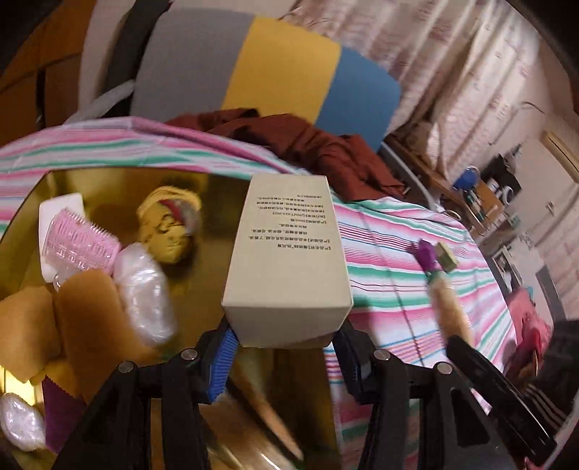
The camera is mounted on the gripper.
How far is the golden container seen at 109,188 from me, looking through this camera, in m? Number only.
0.172

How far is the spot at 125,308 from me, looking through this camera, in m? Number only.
0.116

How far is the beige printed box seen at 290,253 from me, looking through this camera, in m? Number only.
0.093

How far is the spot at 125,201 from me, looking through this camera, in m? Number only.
0.190

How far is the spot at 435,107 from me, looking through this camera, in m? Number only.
0.870

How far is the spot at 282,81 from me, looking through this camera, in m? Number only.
0.656

